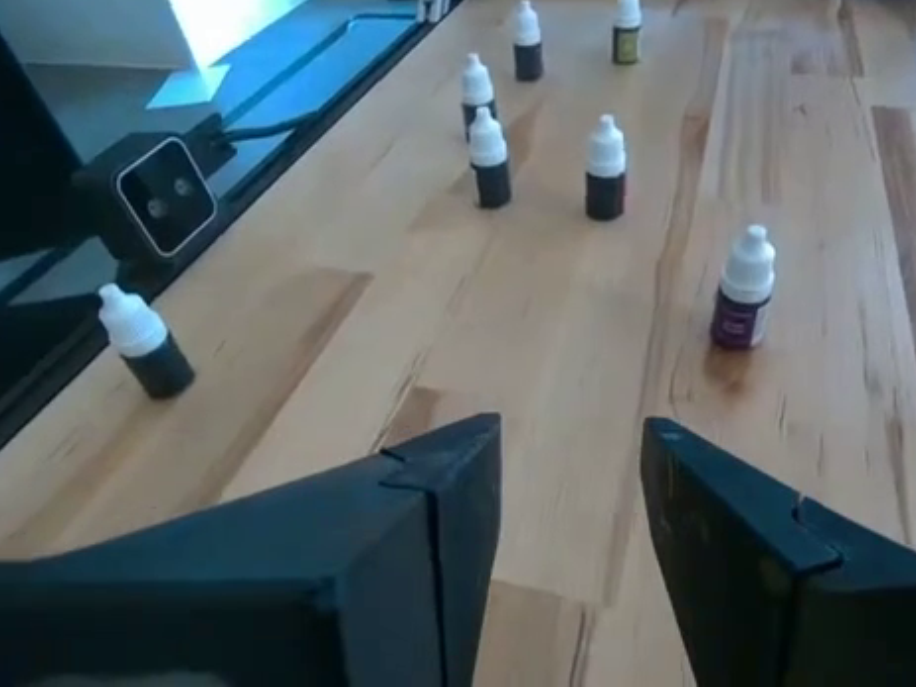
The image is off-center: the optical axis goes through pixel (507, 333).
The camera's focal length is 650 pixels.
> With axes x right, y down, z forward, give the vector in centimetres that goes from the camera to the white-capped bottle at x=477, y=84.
[-2.3, -13.6, 35.0]
